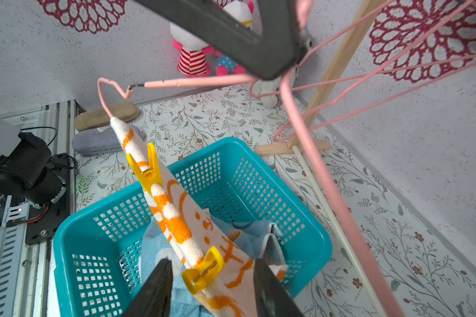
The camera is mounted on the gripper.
- How far does the teal basket located at <226, 177> sit from the gripper fingertips? Reply in plain English.
- The Euclidean distance from the gripper fingertips to the teal basket located at <226, 177> is 35.2 cm.
- At what distance from the camera does the light blue towel located at <256, 234> appear? Reply in plain English.
- The camera depth at the light blue towel located at <256, 234> is 35.4 cm.
- teleop check: sideways distance from claw to the light blue towel located at <256, 234>? Reply in plain English.
- The lateral offset of the light blue towel located at <256, 234> from the gripper fingertips is 8.1 cm to the right.
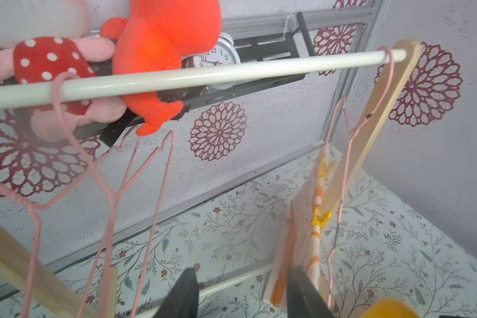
- How far does the white rail located at <16, 96> sit from the gripper fingertips? Reply in plain English.
- The Euclidean distance from the gripper fingertips to the white rail located at <16, 96> is 17.0 cm.
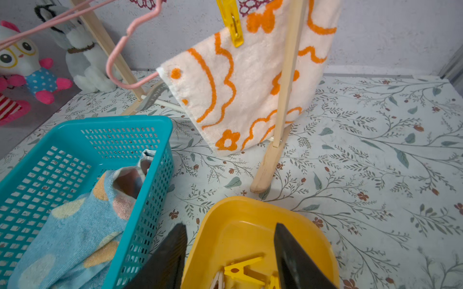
- How far does the white towel located at <222, 80> sit from the gripper fingertips? Reply in plain English.
- The Euclidean distance from the gripper fingertips to the white towel located at <222, 80> is 16.9 cm.
